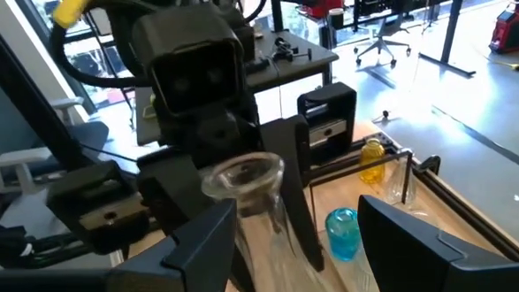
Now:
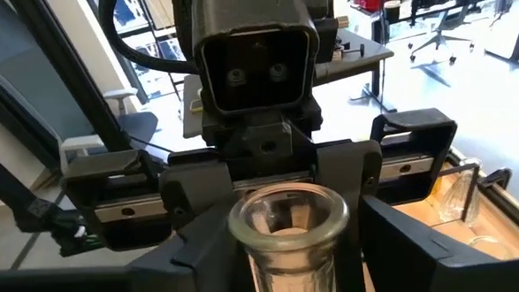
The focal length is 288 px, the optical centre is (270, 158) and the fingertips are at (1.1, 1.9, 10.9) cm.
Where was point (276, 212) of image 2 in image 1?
[235, 182]
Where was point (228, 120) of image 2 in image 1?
[181, 121]
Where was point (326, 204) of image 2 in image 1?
[270, 163]
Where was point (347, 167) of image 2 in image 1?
[283, 138]
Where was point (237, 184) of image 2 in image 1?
[201, 171]
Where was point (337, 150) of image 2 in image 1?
[274, 125]
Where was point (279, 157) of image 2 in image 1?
[230, 140]
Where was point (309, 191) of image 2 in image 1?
[256, 159]
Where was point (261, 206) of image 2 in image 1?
[223, 178]
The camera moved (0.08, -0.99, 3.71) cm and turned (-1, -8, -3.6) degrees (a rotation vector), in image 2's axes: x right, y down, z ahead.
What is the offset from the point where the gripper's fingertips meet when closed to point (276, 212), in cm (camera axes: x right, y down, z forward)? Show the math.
Match in image 1: (235, 182)
Lens distortion: small
Corrected for the turn = (235, 182) rotated by (1, 8, 3.6) degrees = (274, 176)
Shift in y = 176 - 212 = -36 px
Pixels from centre = 176 - 158 = 18 px
Depth = (focal length * move down - pixels from centre * move ahead) / shift = (288 * (-0.99) - 18 * 3.71) / (-36) = (-285.12 - 66.78) / (-36) = -351.9 / (-36) = 9.8 cm
Right of the camera = (x - centre x) * depth / focal length = (276 - 270) * 9.8 / 288 = 0.2 cm
Down from the camera = (y - centre y) * depth / focal length = (212 - 158) * 9.8 / 288 = 1.8 cm
From the fingertips = (right, down, depth) - fingertips = (0.2, 1.8, 9.8) - (1.1, 1.9, 10.9) = (-0.9, -0.1, -1.1) cm
Between the fingers? yes
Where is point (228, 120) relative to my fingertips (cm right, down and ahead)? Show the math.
Match in image 1: (181, 121)
Lens distortion: small
Corrected for the turn = (181, 121) rotated by (1, 8, 3.6) degrees = (226, 113)
Shift in y = 113 - 120 = -7 px, too small to triangulate
Depth ≈ 12.6 cm
Right of the camera = (x - centre x) * depth / focal length = (228 - 270) * 12.6 / 288 = -1.8 cm
Down from the camera = (y - centre y) * depth / focal length = (120 - 158) * 12.6 / 288 = -1.7 cm
From the fingertips = (right, down, depth) - fingertips = (-1.8, -1.7, 12.6) - (1.1, 1.9, 10.9) = (-2.9, -3.6, 1.7) cm
Between the fingers? no
